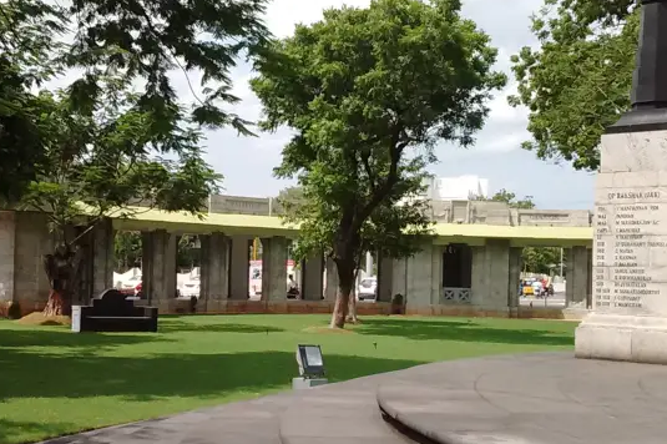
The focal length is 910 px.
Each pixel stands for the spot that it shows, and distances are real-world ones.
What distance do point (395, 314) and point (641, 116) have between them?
1356 inches

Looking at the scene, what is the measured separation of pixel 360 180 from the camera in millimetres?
30266

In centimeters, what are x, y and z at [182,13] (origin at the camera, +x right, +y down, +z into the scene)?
(-217, -299, 1317)

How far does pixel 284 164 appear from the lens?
30.3 m

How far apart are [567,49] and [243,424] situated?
22.0 m

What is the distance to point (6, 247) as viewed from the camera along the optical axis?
34.1 metres

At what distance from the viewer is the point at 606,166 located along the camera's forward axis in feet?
39.7

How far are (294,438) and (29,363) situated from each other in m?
10.8

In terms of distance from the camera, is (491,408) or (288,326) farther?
(288,326)

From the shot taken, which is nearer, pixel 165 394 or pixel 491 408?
pixel 491 408

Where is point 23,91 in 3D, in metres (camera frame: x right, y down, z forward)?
(-7.69, -3.23, 22.48)

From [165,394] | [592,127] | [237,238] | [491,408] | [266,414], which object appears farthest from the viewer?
[237,238]

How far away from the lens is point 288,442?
706 cm

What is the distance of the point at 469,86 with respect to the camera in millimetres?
28578

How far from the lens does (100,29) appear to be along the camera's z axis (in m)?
13.6

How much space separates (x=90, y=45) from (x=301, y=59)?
15.1m

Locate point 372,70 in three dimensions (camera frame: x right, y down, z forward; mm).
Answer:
(1126, -4460, 27305)

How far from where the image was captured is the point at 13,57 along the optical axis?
23311 millimetres

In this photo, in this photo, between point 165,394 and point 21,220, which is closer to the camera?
point 165,394

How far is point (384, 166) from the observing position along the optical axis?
31.0 metres

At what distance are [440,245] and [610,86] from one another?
901 inches

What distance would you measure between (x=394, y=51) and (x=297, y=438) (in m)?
21.2

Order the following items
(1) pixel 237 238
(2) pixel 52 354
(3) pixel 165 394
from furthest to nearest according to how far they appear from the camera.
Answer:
(1) pixel 237 238 → (2) pixel 52 354 → (3) pixel 165 394
